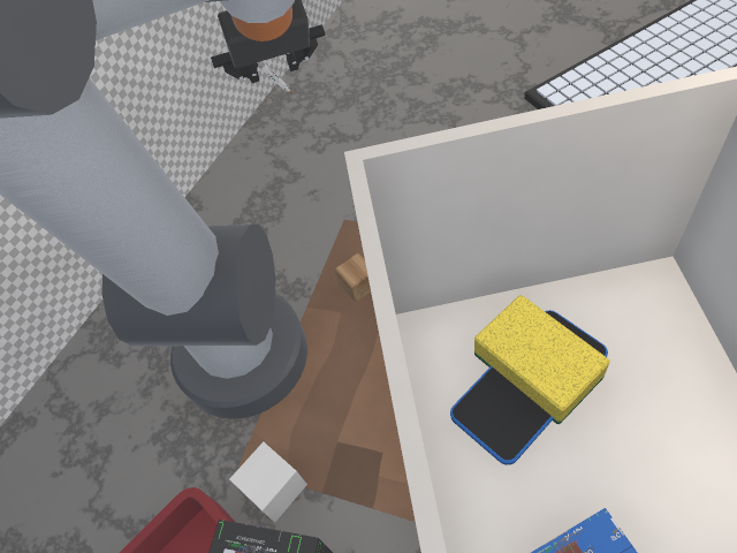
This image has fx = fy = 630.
farther one between the surface at 582,502 and the surface at 439,297: surface at 439,297
the surface at 279,493 / the cube located at 268,482 distance (cm): 1.2
the sponge located at 540,357 camera range (cm): 53.6
camera range to the surface at 616,323 (cm): 58.1
range offset the surface at 464,115 behind the surface at 279,493 (cm): 25.9
deeper of the surface at 185,232 and the surface at 530,247: surface at 530,247
the cube located at 268,482 distance from viewpoint (cm): 50.6
estimated 3D distance, the surface at 582,502 to the surface at 185,232 (cm): 36.8
